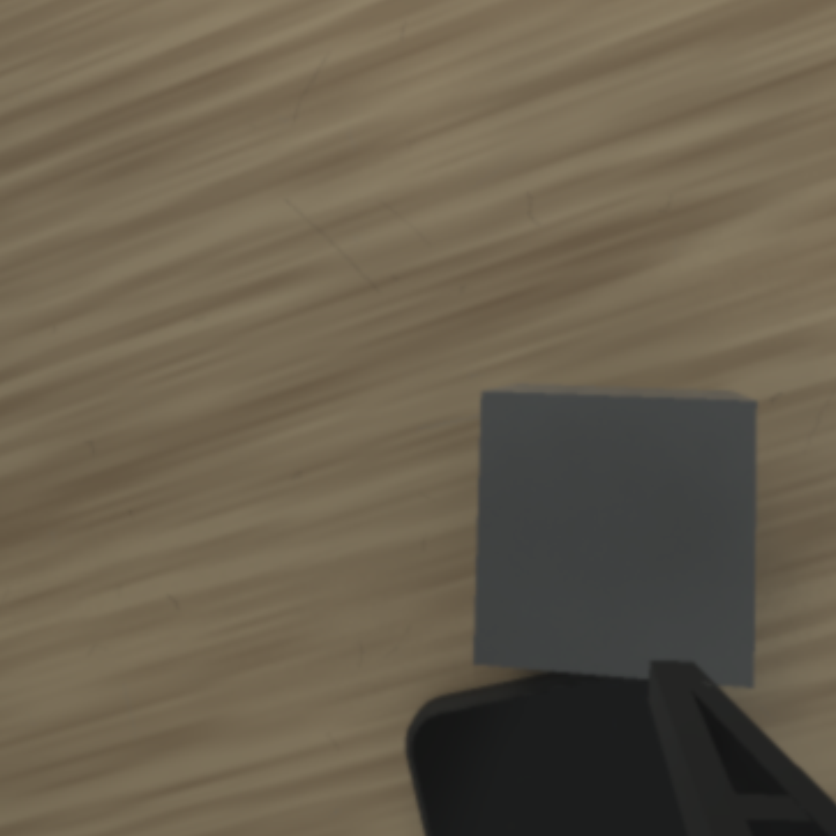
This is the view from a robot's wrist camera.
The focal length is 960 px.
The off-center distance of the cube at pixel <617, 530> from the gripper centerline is 5.0 centimetres right.
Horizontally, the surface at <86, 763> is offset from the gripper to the left.
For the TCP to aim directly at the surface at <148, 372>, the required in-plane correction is 5.7 centimetres left and 0.4 centimetres up.
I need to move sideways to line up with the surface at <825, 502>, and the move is 10.1 centimetres right.
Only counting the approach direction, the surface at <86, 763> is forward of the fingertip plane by 12.1 centimetres.
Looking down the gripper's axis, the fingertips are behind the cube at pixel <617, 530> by 6.5 centimetres.
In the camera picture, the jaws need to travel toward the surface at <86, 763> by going down.
